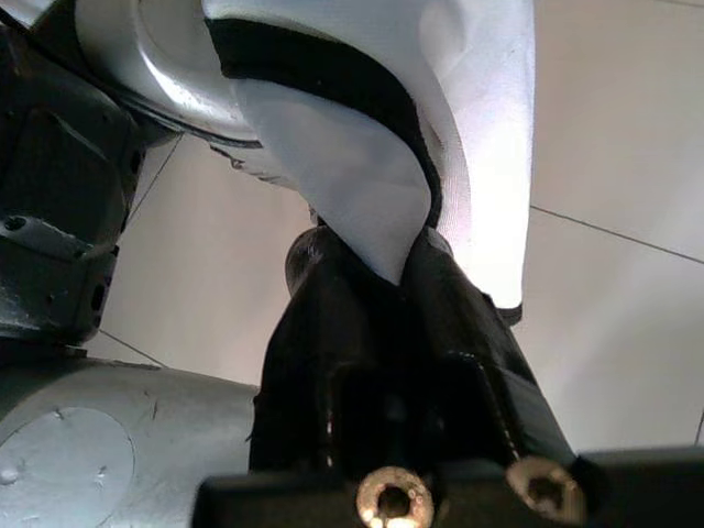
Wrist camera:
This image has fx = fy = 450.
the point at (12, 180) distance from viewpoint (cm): 17.8
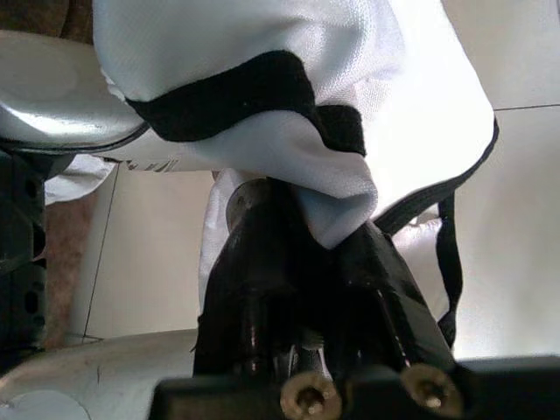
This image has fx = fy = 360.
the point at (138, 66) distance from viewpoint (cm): 6.2
